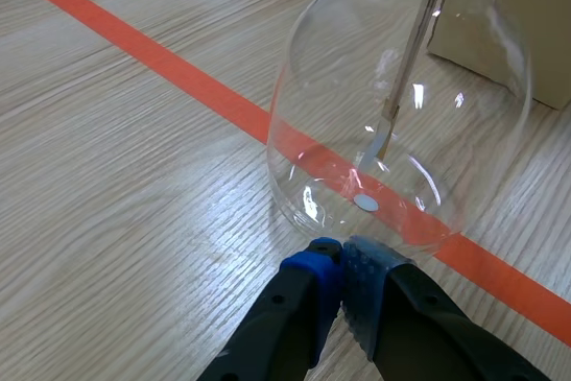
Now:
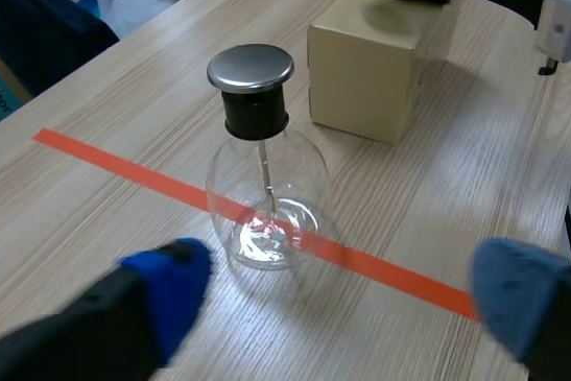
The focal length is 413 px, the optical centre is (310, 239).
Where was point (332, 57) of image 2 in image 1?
out of view
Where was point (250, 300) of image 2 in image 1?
hidden
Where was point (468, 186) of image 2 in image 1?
out of view
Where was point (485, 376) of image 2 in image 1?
out of view
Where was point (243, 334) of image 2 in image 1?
hidden
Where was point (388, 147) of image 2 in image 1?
[547, 109]
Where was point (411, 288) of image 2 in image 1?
out of view
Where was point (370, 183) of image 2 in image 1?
[521, 154]
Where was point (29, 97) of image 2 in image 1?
out of view
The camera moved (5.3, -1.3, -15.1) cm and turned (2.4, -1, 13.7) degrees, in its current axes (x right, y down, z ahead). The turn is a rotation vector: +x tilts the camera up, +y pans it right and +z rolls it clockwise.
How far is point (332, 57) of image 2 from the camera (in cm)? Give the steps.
Same point in image 1: out of view, so can't triangulate
Estimated depth ≈ 36.5 cm
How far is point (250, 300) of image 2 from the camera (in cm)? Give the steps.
Same point in image 1: hidden, so can't triangulate
Estimated depth ≈ 31.4 cm
